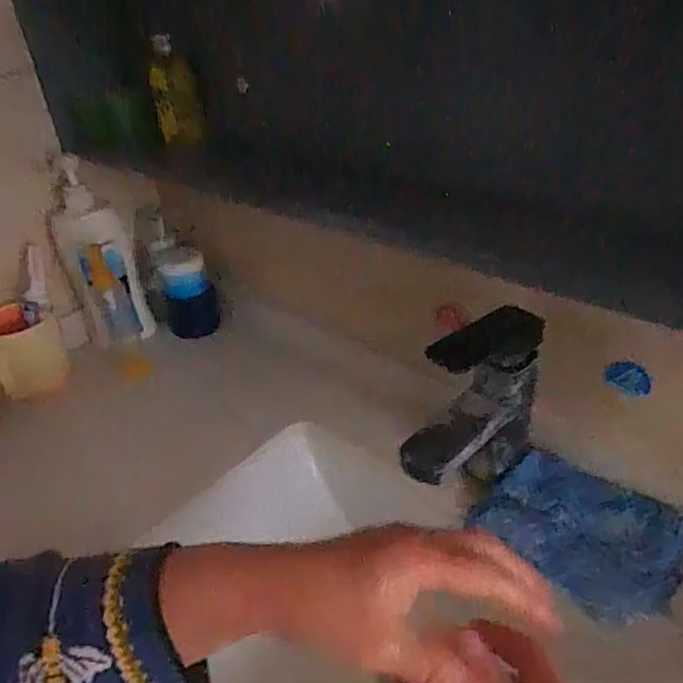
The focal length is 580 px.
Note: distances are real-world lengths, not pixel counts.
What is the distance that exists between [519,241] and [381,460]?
405 mm

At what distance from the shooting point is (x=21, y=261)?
0.66 metres

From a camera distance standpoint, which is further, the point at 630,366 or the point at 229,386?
the point at 229,386

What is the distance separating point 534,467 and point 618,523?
8.3 cm

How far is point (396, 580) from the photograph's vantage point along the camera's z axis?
11.28 inches

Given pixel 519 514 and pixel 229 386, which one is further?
pixel 229 386

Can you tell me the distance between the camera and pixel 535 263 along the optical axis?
34.8 centimetres

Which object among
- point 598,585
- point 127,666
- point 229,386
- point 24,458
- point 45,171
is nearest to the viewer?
point 127,666

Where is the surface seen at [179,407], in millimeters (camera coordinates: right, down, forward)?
(-230, 93, 818)

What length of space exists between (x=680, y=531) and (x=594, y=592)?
0.09 metres

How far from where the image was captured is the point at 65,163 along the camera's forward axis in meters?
0.64

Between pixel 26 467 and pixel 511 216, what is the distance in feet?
2.24

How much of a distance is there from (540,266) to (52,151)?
0.54 m

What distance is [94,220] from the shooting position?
2.208 feet

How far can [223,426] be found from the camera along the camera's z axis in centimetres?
85.3

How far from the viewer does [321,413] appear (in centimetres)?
83.9

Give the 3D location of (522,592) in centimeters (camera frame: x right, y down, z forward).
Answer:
(8.9, 12.3, 28.3)

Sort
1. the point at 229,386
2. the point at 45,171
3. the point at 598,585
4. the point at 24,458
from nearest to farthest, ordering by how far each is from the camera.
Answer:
the point at 598,585, the point at 45,171, the point at 24,458, the point at 229,386

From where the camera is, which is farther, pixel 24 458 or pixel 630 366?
pixel 24 458

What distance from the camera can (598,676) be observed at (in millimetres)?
410

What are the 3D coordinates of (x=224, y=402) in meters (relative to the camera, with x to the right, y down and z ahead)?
(-0.171, 0.089, 0.841)

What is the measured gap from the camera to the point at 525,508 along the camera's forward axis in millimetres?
522

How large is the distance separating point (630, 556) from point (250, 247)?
504 mm
